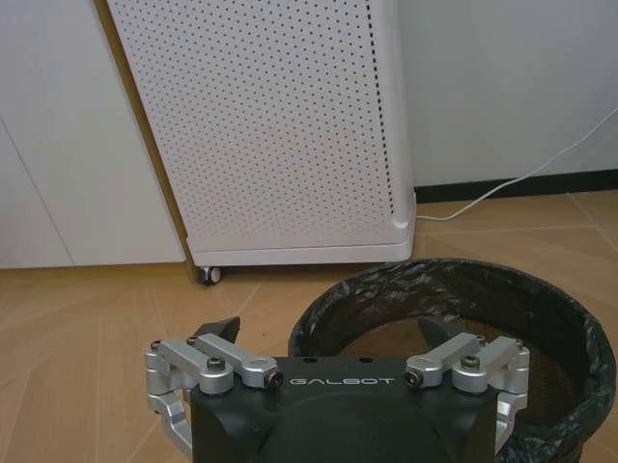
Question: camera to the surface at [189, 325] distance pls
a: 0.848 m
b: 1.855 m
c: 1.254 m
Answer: a

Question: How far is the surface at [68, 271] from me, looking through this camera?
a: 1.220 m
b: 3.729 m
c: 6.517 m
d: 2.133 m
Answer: a

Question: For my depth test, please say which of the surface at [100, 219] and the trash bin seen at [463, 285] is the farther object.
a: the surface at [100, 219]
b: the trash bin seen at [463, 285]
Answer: a

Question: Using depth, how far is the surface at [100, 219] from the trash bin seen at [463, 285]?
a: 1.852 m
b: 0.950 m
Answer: b

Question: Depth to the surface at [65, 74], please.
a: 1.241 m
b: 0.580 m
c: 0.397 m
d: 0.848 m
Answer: d

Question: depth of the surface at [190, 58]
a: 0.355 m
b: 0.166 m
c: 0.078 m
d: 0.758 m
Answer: d

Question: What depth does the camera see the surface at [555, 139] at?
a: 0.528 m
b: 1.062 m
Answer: b

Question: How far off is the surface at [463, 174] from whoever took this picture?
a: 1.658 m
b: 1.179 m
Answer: b

